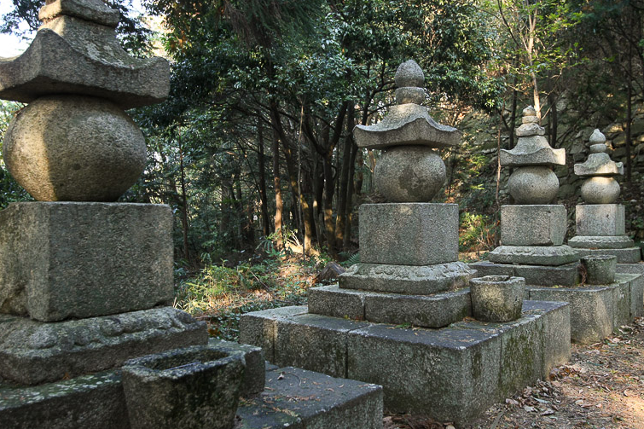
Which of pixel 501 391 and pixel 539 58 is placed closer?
pixel 501 391

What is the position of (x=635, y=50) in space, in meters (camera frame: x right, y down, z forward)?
(8.51, -4.44, 12.89)

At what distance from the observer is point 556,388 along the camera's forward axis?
13.1 feet

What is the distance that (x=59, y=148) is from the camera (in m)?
2.36

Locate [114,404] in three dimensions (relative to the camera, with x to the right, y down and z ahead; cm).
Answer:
(-85, 78, 213)

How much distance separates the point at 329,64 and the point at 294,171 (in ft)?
14.0

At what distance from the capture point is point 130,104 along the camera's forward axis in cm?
268

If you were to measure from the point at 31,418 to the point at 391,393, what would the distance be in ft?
7.39

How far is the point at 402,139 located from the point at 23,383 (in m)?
3.12

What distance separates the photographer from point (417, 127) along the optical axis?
4.14 metres

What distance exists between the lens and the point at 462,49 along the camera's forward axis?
9819 millimetres

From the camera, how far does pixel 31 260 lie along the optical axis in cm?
232

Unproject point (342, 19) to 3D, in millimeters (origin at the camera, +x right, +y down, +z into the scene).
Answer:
(421, -3843, 9847)

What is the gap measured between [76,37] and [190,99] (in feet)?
27.3

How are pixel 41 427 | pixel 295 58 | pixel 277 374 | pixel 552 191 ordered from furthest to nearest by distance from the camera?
pixel 295 58, pixel 552 191, pixel 277 374, pixel 41 427

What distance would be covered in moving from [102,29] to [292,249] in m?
8.61

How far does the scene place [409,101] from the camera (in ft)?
14.7

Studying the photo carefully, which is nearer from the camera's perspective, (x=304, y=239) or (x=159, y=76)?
(x=159, y=76)

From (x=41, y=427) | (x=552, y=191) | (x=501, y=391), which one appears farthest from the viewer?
(x=552, y=191)

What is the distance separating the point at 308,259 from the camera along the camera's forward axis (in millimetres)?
9941

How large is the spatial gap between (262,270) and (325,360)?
17.2 ft

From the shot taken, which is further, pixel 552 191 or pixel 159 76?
pixel 552 191

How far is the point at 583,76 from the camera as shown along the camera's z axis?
1331cm
